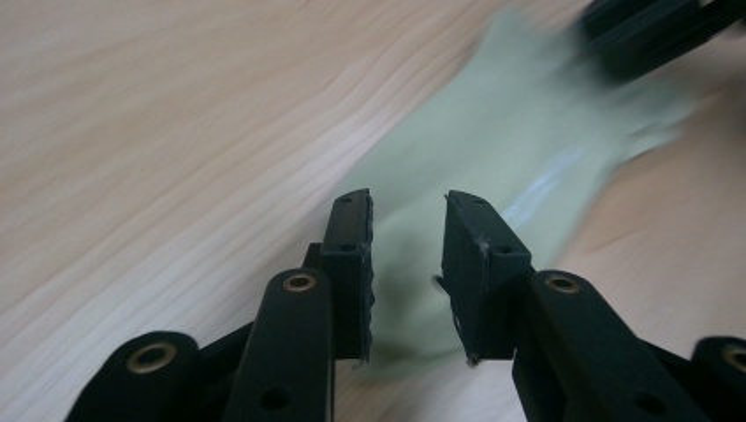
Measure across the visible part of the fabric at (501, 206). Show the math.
Physical span: about 8.4 cm
Endpoints: (409, 116), (554, 257)
Apparent span = sqrt((554 - 409)^2 + (257 - 116)^2) = 202 px
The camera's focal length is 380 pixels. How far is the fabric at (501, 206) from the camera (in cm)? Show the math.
Distance = focal length * physical span / apparent span = 380 * 8.4 / 202 = 15.8 cm
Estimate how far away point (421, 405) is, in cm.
11.6
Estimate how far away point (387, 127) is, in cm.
16.7
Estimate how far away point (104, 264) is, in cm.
12.5
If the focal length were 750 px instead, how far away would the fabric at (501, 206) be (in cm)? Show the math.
Distance = focal length * physical span / apparent span = 750 * 8.4 / 202 = 31.2 cm
